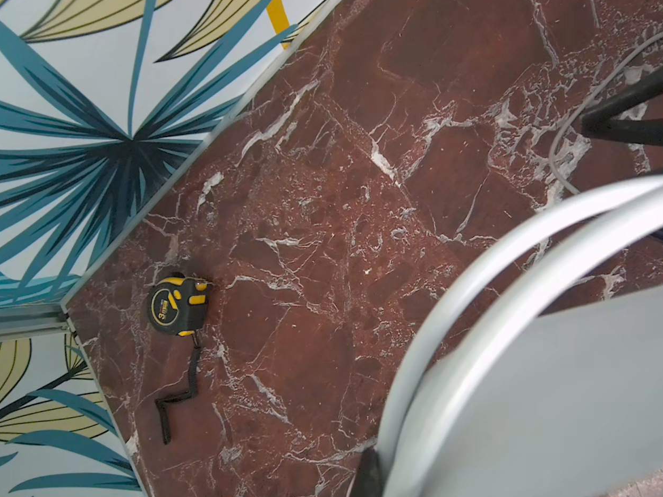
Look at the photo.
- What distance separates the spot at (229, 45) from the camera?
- Approx. 41.0 cm.
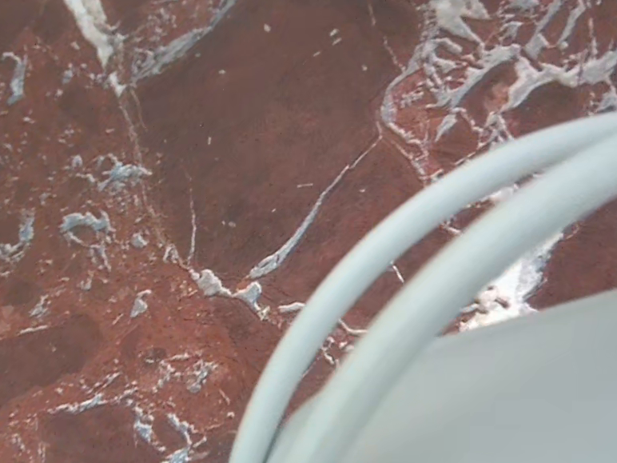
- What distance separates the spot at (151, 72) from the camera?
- Approx. 17.3 cm.
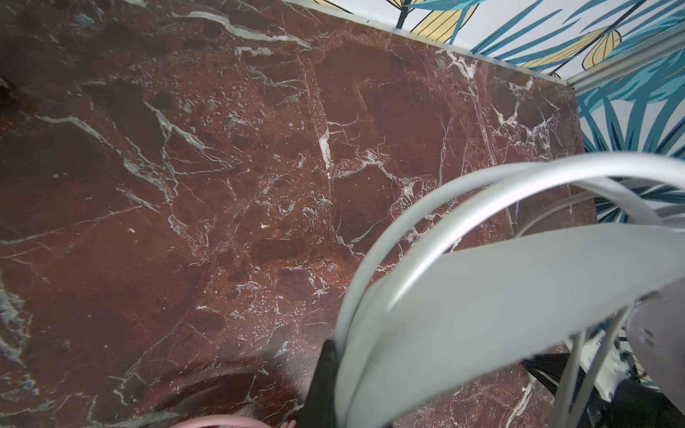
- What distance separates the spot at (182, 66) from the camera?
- Approx. 22.0 cm.
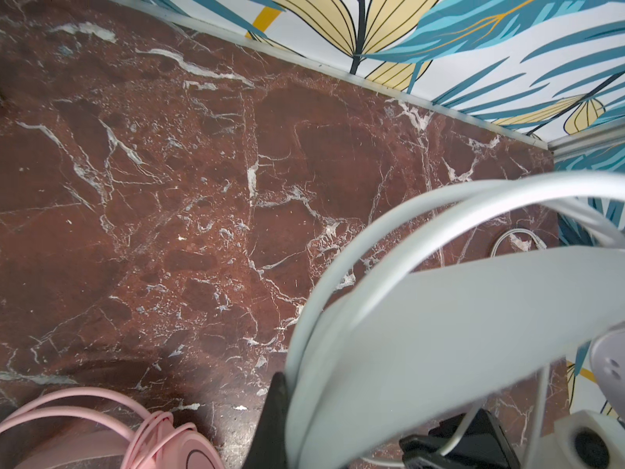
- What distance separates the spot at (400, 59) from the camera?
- Approx. 39.7 cm.
